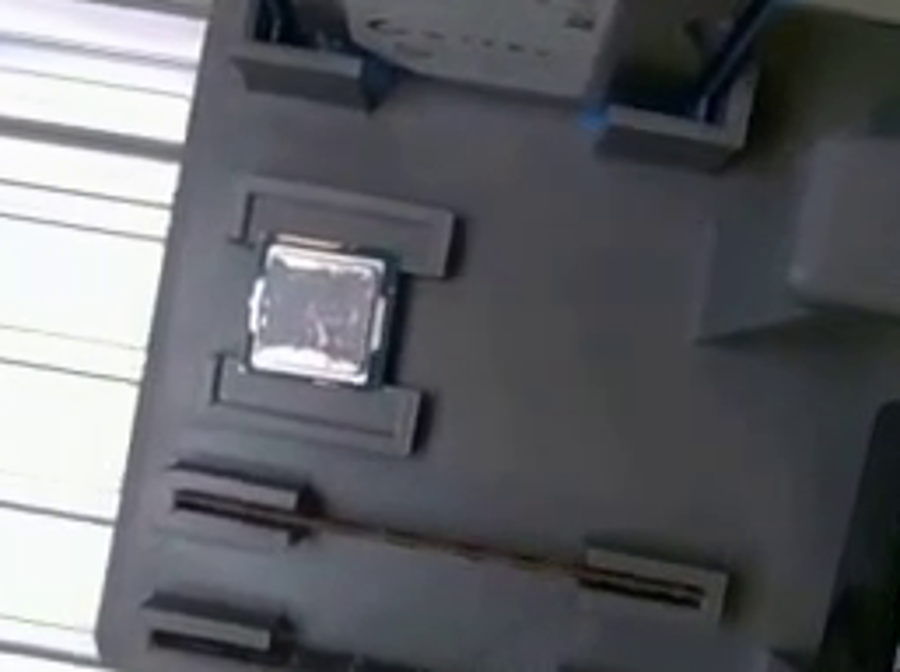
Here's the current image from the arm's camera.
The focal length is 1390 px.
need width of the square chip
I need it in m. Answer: That'd be about 0.036 meters.
